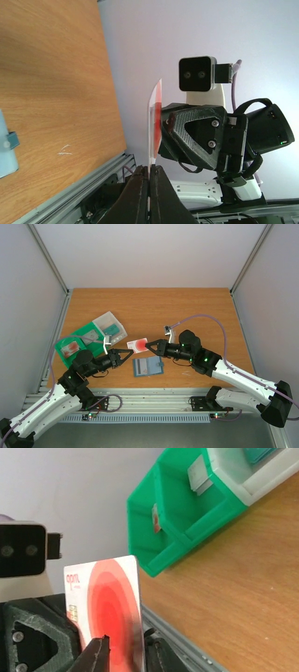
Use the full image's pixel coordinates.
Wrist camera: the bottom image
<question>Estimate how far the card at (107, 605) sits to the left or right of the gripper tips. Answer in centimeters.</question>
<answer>0.8 cm left</answer>
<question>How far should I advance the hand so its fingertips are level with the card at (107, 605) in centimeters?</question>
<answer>about 2.5 cm</answer>
